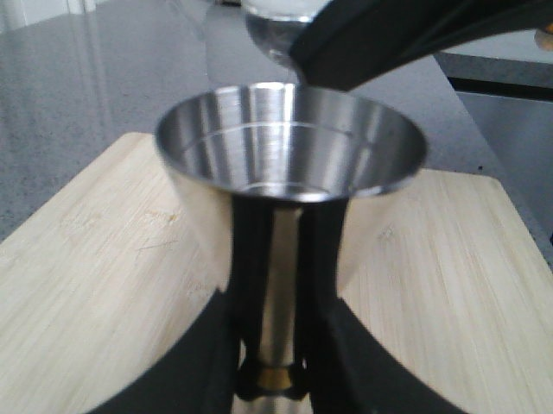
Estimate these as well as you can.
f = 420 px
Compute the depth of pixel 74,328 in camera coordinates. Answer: 17.5cm
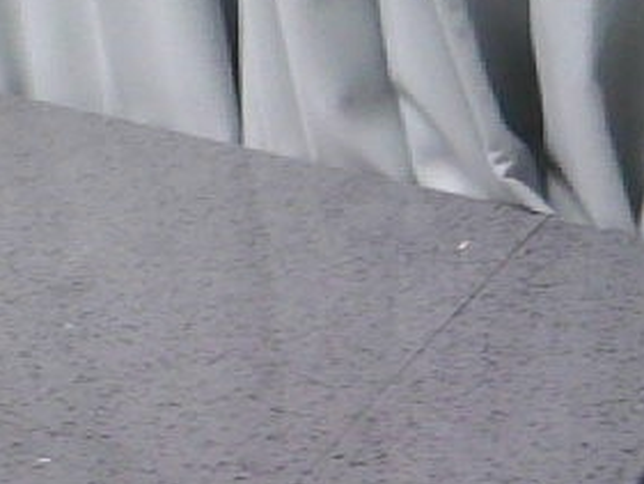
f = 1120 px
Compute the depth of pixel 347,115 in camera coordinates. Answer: 61.9cm
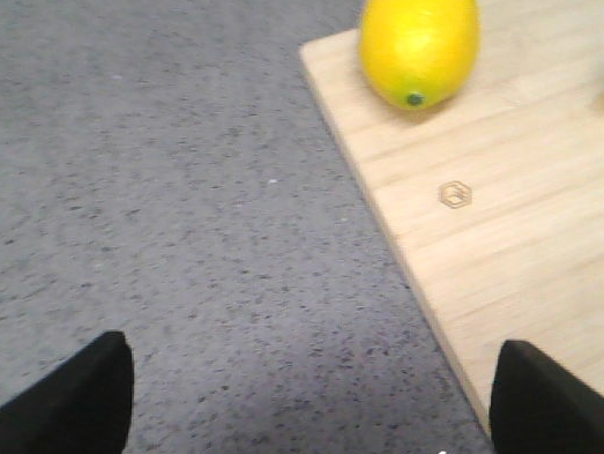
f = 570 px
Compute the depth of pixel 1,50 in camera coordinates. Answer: 38.7cm
